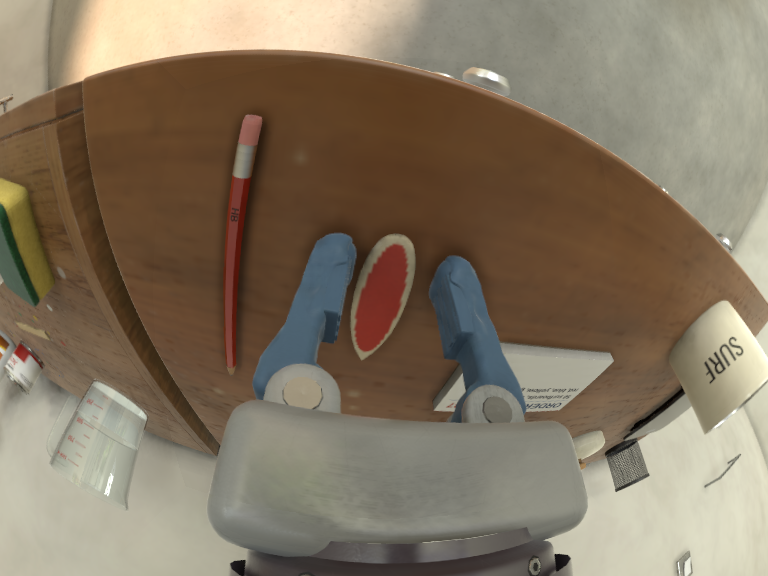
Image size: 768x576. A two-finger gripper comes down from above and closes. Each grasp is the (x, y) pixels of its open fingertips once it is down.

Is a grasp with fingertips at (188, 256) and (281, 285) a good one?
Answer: Yes

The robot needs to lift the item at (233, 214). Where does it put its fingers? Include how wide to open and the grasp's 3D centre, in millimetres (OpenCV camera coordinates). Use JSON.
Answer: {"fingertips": [[206, 277], [258, 295]], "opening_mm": 30, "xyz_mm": [-77, -1, 136]}

